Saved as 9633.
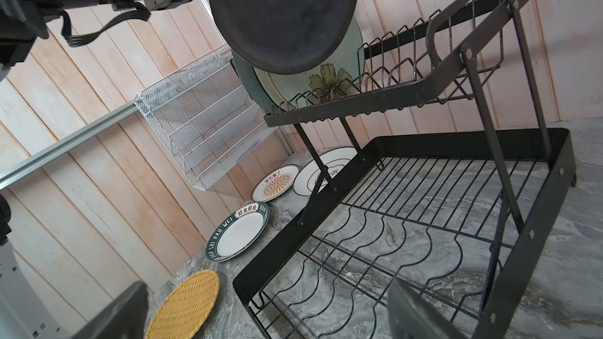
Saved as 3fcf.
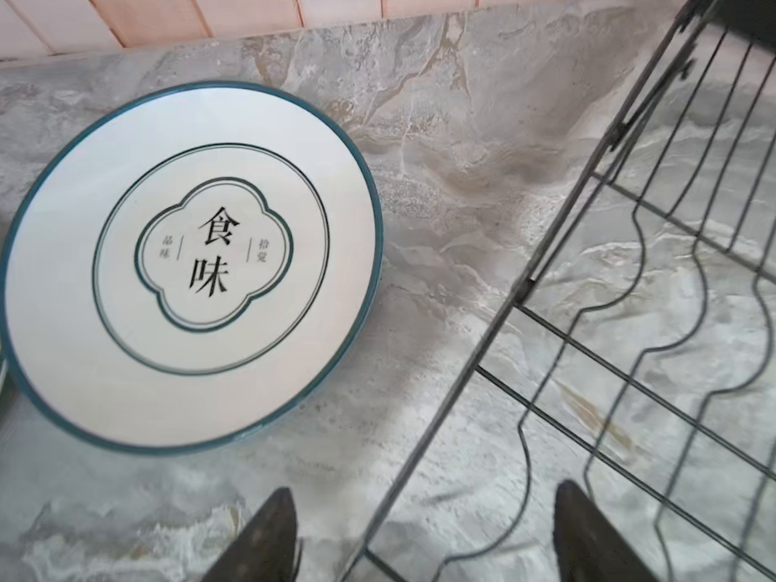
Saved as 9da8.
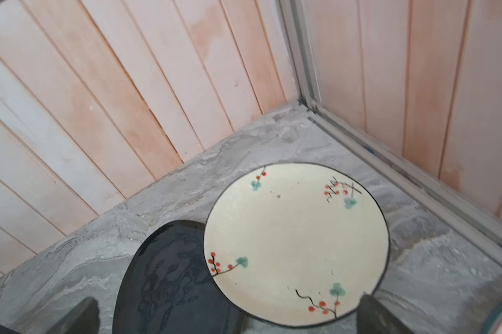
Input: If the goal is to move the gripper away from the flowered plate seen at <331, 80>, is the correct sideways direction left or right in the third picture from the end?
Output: left
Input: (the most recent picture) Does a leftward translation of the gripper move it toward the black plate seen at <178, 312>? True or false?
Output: true
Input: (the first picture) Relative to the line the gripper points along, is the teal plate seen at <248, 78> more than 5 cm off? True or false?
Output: false
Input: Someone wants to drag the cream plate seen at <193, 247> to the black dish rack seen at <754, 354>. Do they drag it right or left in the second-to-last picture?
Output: right
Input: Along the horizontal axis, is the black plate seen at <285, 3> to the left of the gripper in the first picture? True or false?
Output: false
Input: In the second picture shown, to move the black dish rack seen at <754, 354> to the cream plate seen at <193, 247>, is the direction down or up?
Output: up
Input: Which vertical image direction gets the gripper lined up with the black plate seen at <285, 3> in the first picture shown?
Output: up
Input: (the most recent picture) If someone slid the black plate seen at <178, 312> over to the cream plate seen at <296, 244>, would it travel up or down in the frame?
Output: up
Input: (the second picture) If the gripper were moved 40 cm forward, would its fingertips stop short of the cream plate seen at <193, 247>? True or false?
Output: false
